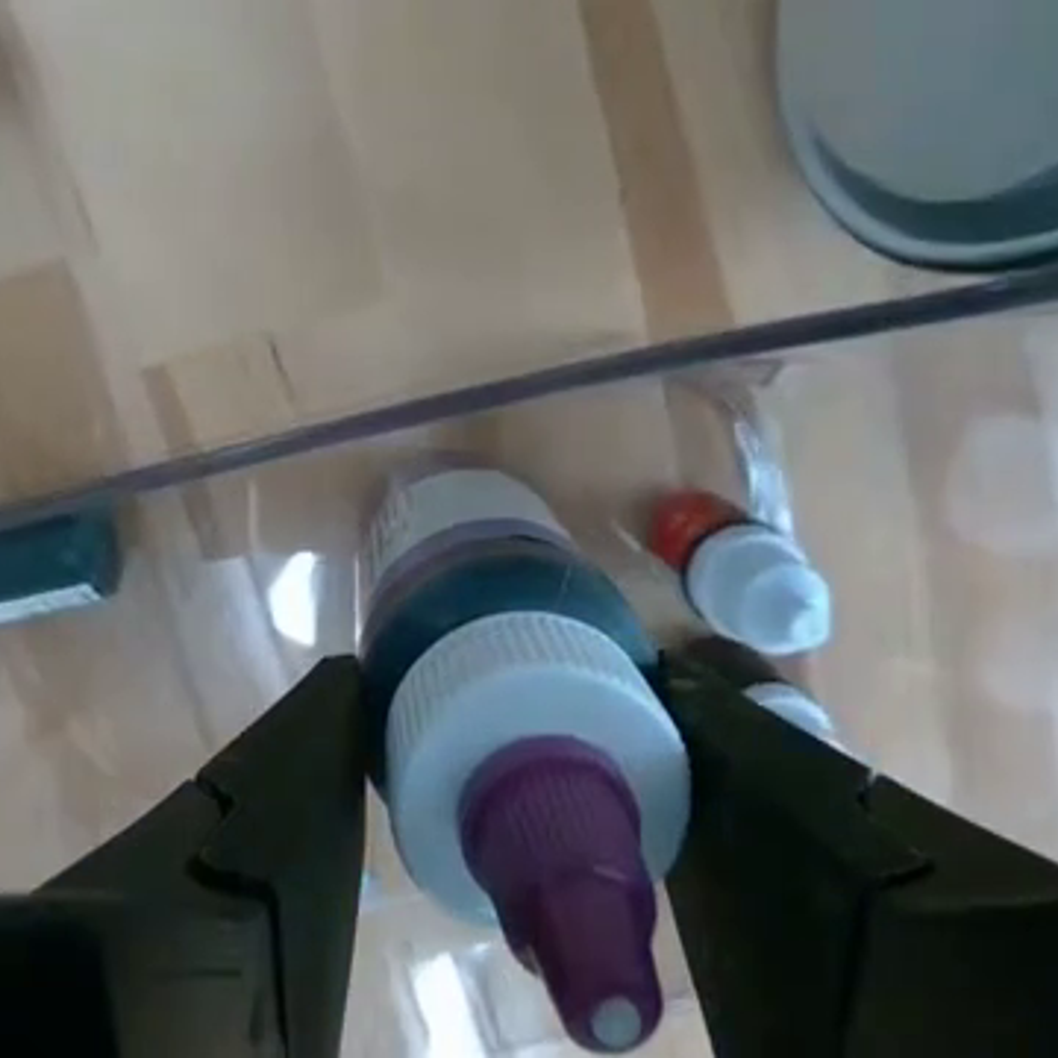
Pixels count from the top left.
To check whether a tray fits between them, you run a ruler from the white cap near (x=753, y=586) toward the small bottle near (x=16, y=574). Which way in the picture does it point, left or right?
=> left
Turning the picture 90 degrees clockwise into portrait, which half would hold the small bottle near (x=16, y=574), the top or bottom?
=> top
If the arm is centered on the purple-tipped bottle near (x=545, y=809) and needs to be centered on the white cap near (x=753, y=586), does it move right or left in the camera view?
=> right
